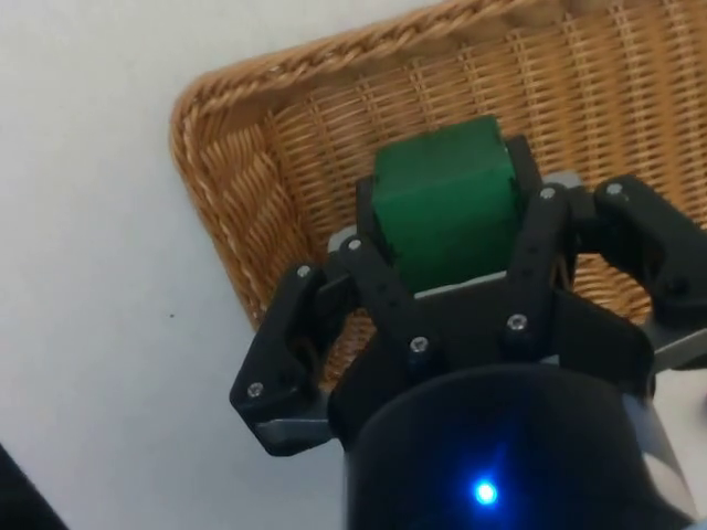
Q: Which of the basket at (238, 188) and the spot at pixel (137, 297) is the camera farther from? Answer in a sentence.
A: Of the basket at (238, 188) and the spot at pixel (137, 297), the more remote from the camera is the spot at pixel (137, 297).
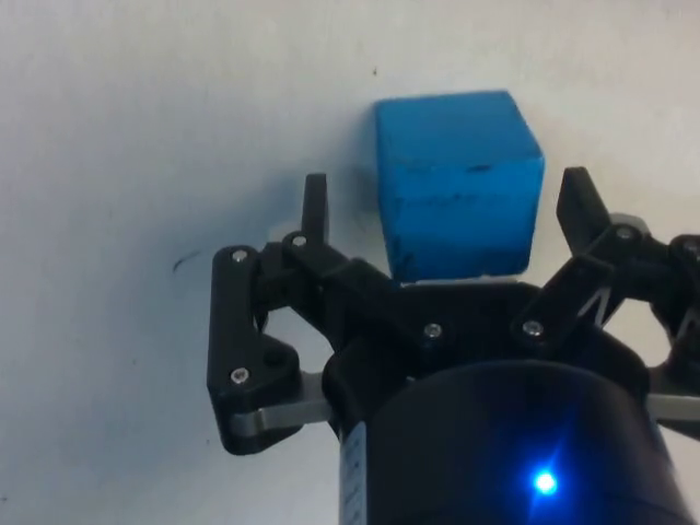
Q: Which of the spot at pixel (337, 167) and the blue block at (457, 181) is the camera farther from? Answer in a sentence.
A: Of the spot at pixel (337, 167) and the blue block at (457, 181), the more remote from the camera is the spot at pixel (337, 167).
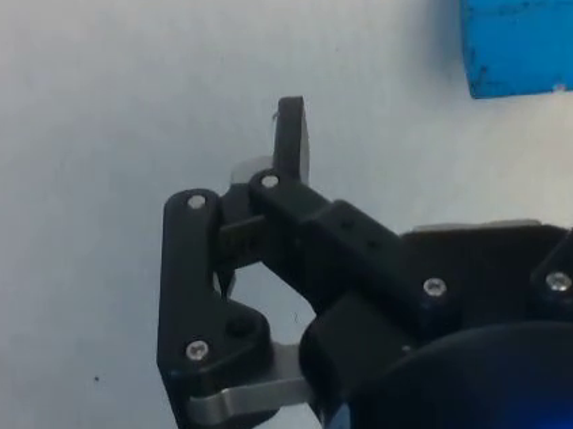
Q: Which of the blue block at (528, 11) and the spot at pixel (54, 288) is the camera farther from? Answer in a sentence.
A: Of the blue block at (528, 11) and the spot at pixel (54, 288), the more remote from the camera is the spot at pixel (54, 288).
